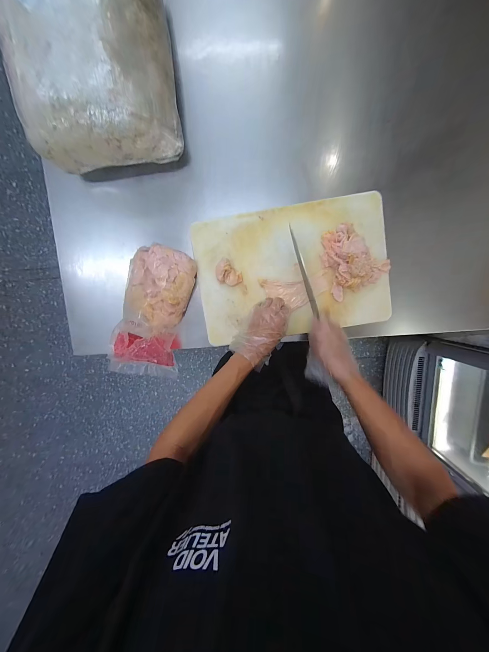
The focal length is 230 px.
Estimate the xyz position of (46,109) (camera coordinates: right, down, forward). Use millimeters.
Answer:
(-343, -375, 402)

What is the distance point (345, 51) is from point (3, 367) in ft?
7.676

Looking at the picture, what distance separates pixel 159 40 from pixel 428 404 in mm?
1533

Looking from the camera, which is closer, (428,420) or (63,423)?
(428,420)

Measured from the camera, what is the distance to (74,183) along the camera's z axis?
50.4cm

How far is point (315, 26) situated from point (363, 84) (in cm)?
18.0

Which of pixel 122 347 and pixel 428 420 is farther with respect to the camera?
pixel 428 420

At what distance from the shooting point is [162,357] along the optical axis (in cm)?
52.8

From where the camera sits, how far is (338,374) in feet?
1.492

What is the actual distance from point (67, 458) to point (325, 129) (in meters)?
2.247

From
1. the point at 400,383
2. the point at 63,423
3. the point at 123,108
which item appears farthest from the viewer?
the point at 63,423

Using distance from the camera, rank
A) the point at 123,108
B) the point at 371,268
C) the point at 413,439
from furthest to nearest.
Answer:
1. the point at 371,268
2. the point at 123,108
3. the point at 413,439

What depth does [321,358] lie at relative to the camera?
480 millimetres

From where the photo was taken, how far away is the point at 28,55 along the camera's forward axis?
376mm

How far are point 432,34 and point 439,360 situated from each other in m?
1.078

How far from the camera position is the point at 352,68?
607 mm

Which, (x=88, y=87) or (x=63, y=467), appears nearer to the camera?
(x=88, y=87)

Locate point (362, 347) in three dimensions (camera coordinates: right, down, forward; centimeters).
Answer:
(72.2, 13.2, 141.7)

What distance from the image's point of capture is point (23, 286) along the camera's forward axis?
1418 mm

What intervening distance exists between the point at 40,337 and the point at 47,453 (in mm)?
817

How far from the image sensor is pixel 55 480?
157.3 centimetres

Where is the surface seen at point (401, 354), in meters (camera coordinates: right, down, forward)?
(0.825, 0.147, 1.218)

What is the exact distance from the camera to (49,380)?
1.535m
